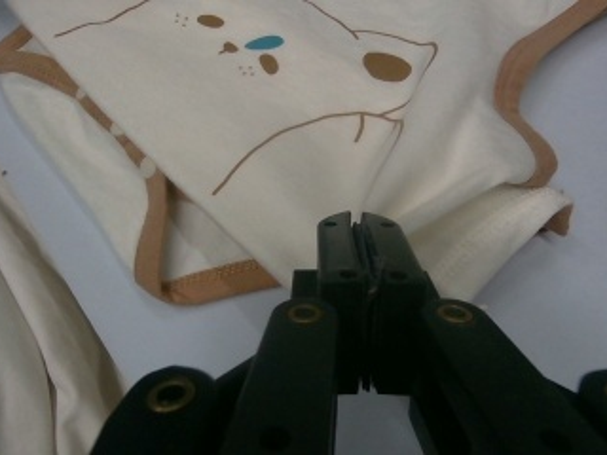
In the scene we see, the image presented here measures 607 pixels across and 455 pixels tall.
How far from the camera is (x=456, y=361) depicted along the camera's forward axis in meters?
0.06

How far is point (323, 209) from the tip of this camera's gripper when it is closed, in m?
0.02

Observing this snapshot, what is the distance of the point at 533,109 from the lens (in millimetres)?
163

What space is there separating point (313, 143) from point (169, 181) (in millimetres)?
56

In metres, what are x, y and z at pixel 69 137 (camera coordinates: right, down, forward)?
(-0.097, -0.037, 0.173)

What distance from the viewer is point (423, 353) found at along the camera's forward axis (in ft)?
0.23

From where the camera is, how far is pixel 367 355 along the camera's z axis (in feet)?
0.27

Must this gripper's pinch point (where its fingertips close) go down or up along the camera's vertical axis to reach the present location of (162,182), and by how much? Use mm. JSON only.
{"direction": "up", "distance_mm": 23}

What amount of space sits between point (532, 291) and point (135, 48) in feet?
0.61

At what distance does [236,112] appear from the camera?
164mm

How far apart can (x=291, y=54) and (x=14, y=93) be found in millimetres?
126

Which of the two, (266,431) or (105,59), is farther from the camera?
(105,59)

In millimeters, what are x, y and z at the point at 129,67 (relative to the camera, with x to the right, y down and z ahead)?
(-74, -68, 176)

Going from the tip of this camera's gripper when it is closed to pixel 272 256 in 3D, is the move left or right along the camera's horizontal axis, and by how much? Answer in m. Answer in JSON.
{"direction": "left", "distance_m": 0.021}

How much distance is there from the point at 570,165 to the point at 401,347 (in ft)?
0.38

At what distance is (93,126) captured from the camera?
174mm

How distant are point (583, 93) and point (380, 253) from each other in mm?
140

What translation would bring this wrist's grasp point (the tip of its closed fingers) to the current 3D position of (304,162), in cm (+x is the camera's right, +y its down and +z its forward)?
(-1.1, -2.9, 3.3)

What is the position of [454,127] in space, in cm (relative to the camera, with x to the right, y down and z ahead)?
(5.3, -3.5, 14.4)

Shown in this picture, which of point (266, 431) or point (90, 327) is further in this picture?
point (90, 327)

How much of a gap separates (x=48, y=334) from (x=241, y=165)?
0.11m

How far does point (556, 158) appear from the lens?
15.1 cm

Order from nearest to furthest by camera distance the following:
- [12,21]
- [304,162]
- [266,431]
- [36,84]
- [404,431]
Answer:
1. [266,431]
2. [404,431]
3. [304,162]
4. [36,84]
5. [12,21]

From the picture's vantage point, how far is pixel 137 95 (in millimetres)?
168

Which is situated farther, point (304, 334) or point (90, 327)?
point (90, 327)

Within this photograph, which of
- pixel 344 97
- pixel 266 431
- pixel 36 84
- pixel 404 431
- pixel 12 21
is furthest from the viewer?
pixel 12 21

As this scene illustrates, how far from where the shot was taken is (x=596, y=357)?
4.67 inches
